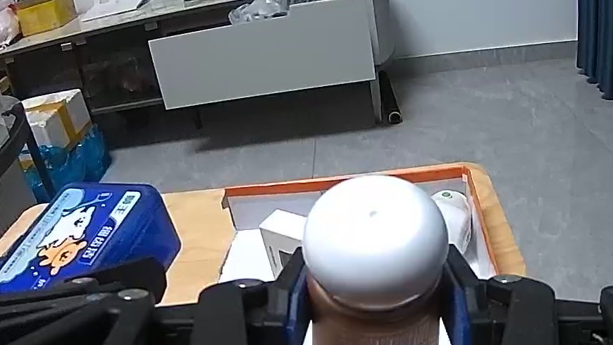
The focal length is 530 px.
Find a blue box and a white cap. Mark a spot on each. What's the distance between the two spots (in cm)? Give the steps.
Blue box: at (104, 224), depth ≈ 17.8 cm
White cap: at (374, 240), depth ≈ 10.0 cm
Offset across the image ≈ 10.0 cm
Depth offset = 17.8 - 10.0 = 7.8 cm
Straight-line distance = √(offset across the image² + depth offset²) = √(10.0² + 7.8²) = 12.7 cm
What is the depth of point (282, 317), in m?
0.097
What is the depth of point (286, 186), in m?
0.476
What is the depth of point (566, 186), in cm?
115.0
